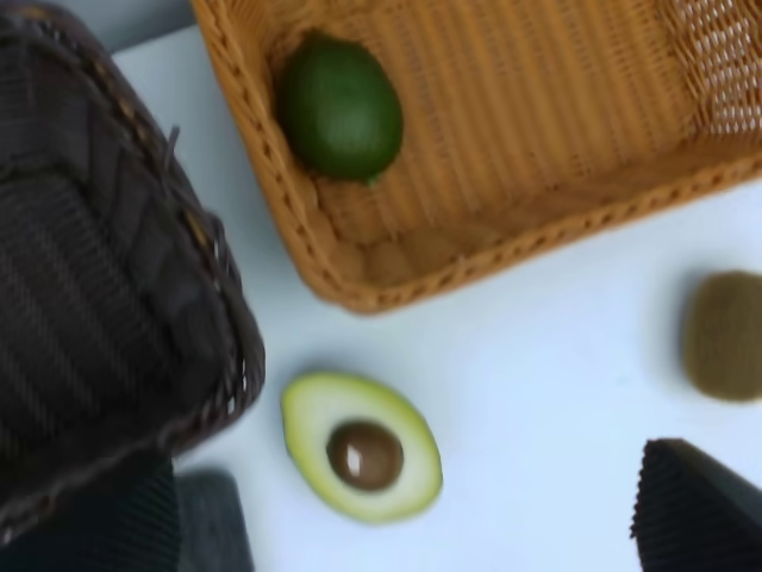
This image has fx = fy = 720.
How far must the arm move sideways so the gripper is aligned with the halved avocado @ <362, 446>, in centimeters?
Left: 1.5 cm
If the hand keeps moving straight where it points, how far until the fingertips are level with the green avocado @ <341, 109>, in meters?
Roughly 0.246 m
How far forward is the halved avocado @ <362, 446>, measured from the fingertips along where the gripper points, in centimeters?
Roughly 19.3 cm
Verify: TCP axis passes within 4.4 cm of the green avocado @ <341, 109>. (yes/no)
Yes
